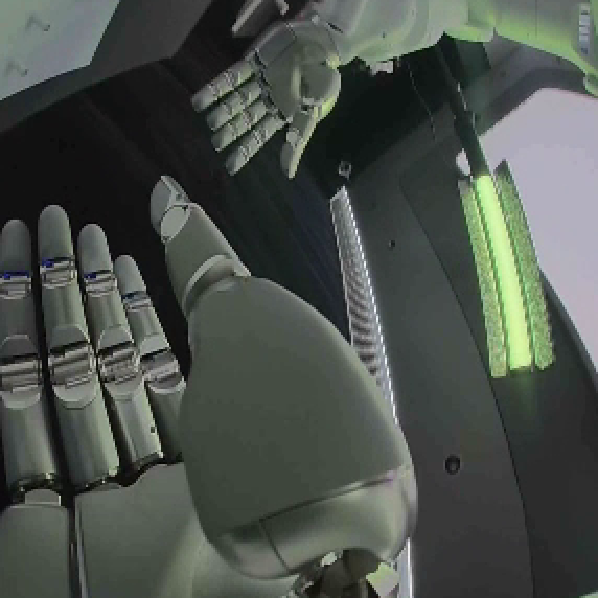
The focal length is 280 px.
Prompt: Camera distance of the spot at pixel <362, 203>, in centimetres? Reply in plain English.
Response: The depth of the spot at pixel <362, 203> is 266.0 centimetres.

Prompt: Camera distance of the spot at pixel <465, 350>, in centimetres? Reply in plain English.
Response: The depth of the spot at pixel <465, 350> is 148.0 centimetres.

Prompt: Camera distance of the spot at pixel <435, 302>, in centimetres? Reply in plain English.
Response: The depth of the spot at pixel <435, 302> is 173.4 centimetres.

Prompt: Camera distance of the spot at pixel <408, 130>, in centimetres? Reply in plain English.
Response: The depth of the spot at pixel <408, 130> is 284.3 centimetres.

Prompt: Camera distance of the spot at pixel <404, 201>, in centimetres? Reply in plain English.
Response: The depth of the spot at pixel <404, 201> is 234.6 centimetres.

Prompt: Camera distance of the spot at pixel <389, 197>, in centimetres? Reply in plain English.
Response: The depth of the spot at pixel <389, 197> is 248.7 centimetres.

